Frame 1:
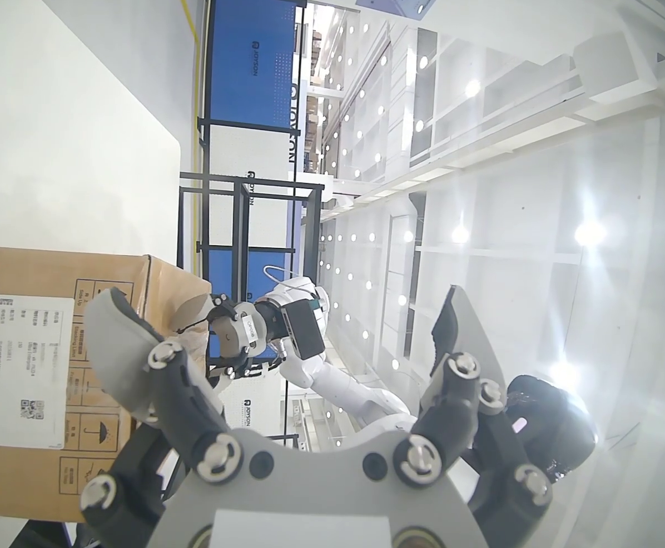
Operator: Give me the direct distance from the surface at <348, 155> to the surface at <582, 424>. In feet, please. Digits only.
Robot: 24.7
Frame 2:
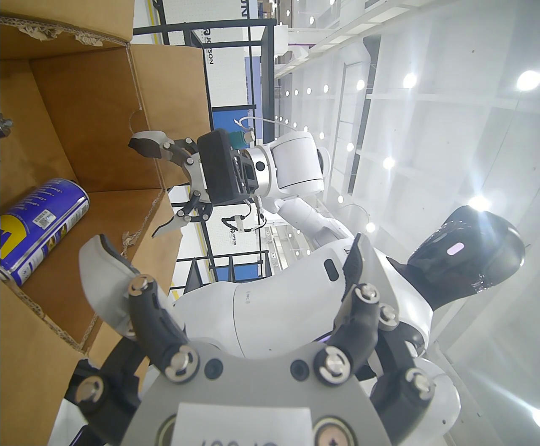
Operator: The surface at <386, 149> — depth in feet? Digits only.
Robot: 14.6
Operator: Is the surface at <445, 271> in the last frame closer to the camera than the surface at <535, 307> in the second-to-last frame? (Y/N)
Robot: Y
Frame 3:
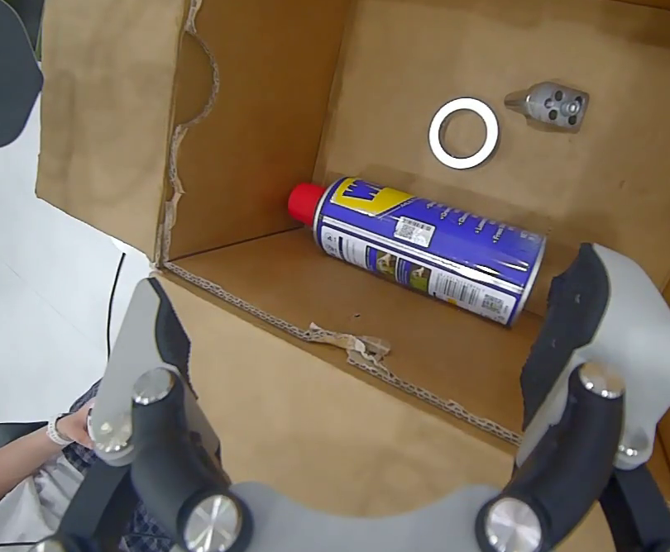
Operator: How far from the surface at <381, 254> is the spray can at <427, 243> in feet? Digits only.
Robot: 0.1
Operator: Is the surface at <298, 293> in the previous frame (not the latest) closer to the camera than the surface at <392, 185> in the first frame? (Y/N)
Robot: Y
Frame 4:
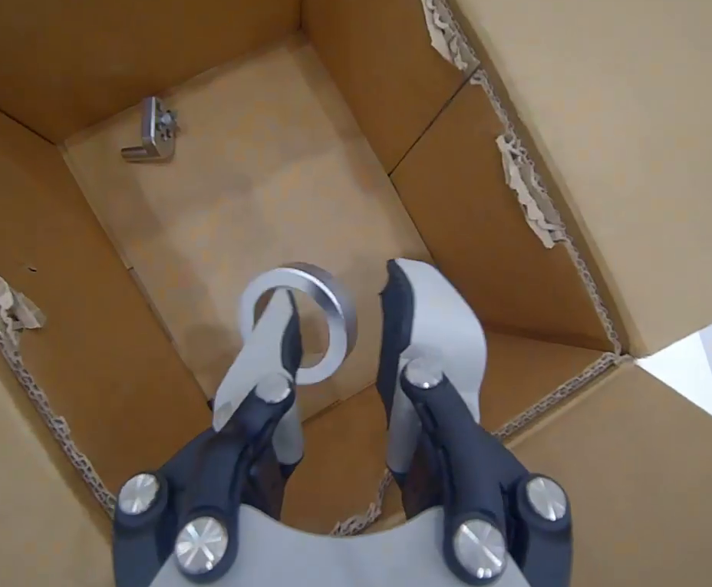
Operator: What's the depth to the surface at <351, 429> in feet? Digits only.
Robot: 0.8
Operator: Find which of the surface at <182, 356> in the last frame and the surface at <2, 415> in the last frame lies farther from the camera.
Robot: surface at <182, 356> in the last frame
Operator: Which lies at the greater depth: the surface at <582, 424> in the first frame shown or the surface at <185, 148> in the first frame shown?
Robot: surface at <185, 148> in the first frame shown
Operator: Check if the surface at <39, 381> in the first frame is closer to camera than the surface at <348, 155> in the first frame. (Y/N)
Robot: Y
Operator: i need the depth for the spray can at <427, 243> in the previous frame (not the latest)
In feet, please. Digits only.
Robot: 0.8
